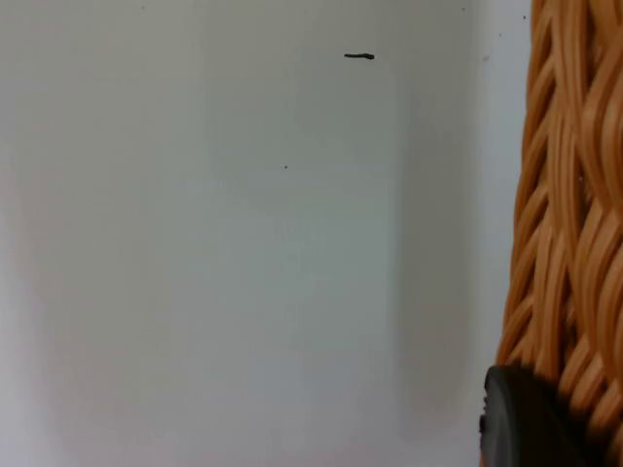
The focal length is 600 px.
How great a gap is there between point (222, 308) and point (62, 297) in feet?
0.21

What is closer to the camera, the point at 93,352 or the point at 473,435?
the point at 93,352

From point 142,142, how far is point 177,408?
11.7cm

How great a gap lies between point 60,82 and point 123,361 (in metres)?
0.11

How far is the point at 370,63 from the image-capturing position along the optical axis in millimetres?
263

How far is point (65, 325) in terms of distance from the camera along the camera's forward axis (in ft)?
0.77

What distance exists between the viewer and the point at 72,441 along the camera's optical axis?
9.78 inches

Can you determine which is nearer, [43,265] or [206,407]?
[43,265]

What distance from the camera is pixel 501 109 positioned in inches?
11.88

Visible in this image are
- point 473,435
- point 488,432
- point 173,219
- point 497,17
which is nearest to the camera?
point 488,432

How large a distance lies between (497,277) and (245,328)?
5.77 inches

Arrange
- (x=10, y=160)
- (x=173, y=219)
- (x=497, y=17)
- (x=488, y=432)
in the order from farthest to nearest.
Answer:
1. (x=497, y=17)
2. (x=173, y=219)
3. (x=10, y=160)
4. (x=488, y=432)

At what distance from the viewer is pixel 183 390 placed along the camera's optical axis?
0.868 feet

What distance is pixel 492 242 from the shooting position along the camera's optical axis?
1.056 ft

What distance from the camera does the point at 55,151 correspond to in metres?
0.22

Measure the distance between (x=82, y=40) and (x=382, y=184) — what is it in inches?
5.53

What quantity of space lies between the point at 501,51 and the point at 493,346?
16.1cm

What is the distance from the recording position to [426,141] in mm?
287

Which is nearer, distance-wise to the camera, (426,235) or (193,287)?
(193,287)

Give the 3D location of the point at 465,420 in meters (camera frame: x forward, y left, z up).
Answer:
(0.348, -0.087, -0.102)

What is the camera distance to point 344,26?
0.831ft

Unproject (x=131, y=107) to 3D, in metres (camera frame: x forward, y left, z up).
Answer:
(0.225, 0.069, 0.051)

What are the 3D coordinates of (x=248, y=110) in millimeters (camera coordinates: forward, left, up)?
(244, 27, 55)
